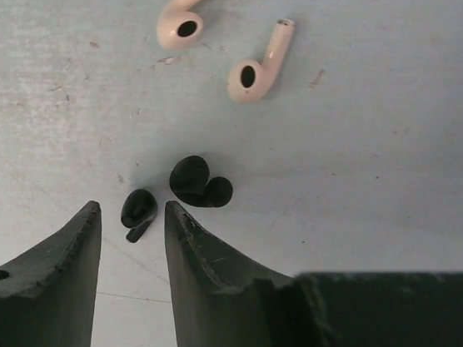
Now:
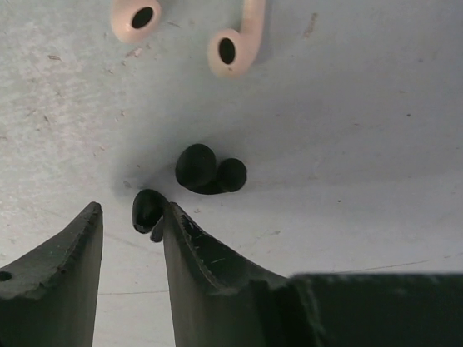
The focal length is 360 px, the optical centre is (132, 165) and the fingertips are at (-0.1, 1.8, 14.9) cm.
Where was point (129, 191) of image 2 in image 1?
[121, 186]
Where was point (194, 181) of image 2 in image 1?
[186, 188]
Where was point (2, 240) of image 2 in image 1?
out of view
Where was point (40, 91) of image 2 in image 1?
[71, 71]
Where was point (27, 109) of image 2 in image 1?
[54, 84]
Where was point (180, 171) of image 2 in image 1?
[175, 176]
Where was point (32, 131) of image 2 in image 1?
[50, 106]
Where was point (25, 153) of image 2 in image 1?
[36, 125]
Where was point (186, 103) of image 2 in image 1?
[196, 117]
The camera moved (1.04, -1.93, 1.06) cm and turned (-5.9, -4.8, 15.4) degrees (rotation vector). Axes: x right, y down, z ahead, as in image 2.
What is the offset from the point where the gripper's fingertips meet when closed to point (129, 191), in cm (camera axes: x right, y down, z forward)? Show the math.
Same point in image 1: (121, 186)
Lens distortion: small
Without the rotation = (121, 186) rotated by (5.9, 4.8, -15.4) degrees = (152, 147)
Parallax in y = 147 - 191 = -44 px
Pixels from centre = 147 - 165 = -18 px
Depth = (focal length * move down - pixels from centre * move ahead) / parallax = (360 * (-1.93) - (-18) * 1.06) / (-44) = (-694.8 - (-19.08)) / (-44) = -675.72 / (-44) = 15.4 cm
Right of the camera = (x - centre x) * depth / focal length = (129 - 132) * 15.4 / 360 = -0.1 cm
Down from the camera = (y - centre y) * depth / focal length = (191 - 165) * 15.4 / 360 = 1.1 cm
From the fingertips = (right, down, depth) - fingertips = (-0.1, 1.1, 15.4) - (-0.1, 1.8, 14.9) = (0.0, -0.7, 0.5) cm
Between the fingers? maybe
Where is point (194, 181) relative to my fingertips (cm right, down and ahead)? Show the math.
Same point in image 1: (186, 188)
Lens distortion: small
Without the rotation = (186, 188) rotated by (5.9, 4.8, -15.4) degrees = (216, 132)
Parallax in y = 132 - 181 = -49 px
Pixels from centre = 132 - 165 = -33 px
Depth = (focal length * move down - pixels from centre * move ahead) / parallax = (360 * (-1.93) - (-33) * 1.06) / (-49) = (-694.8 - (-34.98)) / (-49) = -659.82 / (-49) = 13.5 cm
Right of the camera = (x - centre x) * depth / focal length = (194 - 132) * 13.5 / 360 = 2.3 cm
Down from the camera = (y - centre y) * depth / focal length = (181 - 165) * 13.5 / 360 = 0.6 cm
From the fingertips = (right, down, depth) - fingertips = (2.3, 0.6, 13.5) - (-0.1, 1.8, 14.9) = (2.4, -1.2, -1.4) cm
Between the fingers? no
